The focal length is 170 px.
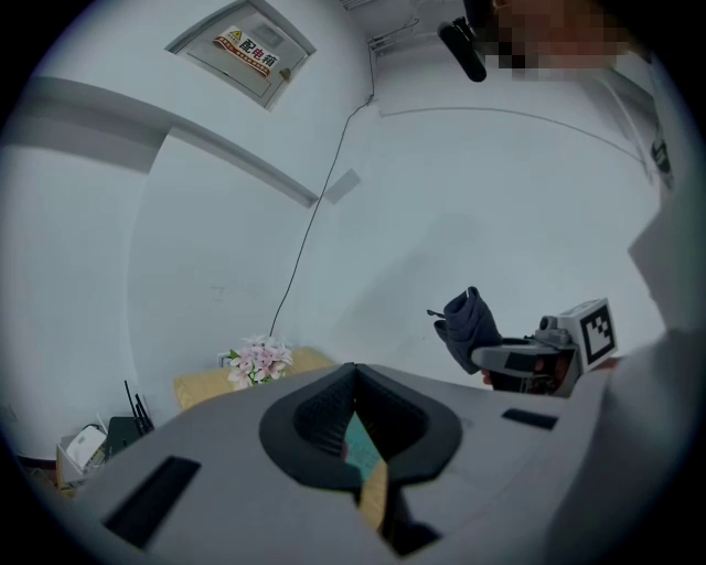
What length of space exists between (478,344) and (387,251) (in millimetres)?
561

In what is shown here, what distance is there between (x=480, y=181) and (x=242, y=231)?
3.070 ft

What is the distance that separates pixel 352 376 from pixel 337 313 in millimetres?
687

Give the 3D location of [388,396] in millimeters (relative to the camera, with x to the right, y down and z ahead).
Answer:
(19, 58, 74)

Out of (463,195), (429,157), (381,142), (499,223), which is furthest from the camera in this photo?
(381,142)

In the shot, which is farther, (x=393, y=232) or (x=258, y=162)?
(x=393, y=232)

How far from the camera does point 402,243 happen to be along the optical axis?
0.651 m

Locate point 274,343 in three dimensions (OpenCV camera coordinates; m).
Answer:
(-0.212, 0.167, 0.413)

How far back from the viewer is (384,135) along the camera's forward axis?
28.47 inches

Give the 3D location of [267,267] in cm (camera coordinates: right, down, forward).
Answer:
(-36.5, -6.4, 67.0)

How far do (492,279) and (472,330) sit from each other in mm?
489

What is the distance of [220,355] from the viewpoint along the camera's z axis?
21.63 inches

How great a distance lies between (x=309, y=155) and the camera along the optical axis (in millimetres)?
605

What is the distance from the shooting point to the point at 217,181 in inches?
15.96

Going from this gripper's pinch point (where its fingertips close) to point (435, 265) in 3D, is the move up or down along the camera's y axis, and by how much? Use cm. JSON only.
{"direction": "up", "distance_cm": 11.7}

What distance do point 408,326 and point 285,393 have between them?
611mm

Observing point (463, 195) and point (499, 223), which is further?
point (463, 195)

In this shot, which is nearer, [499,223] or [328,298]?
[499,223]

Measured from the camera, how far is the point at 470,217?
1.721 ft

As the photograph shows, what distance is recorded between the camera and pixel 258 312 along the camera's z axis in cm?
67.9

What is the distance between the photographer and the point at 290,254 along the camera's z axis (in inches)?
29.68

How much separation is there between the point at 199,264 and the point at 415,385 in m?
0.661

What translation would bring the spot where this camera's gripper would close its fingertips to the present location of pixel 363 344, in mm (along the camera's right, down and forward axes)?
(40, 219, 586)

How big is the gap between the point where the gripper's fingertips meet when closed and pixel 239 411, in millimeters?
81

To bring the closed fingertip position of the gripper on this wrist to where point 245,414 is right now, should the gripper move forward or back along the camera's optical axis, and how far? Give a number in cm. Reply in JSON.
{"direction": "back", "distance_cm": 6.4}

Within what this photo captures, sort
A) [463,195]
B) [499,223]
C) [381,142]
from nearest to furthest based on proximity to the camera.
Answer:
[499,223]
[463,195]
[381,142]

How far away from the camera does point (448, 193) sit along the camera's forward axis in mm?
566
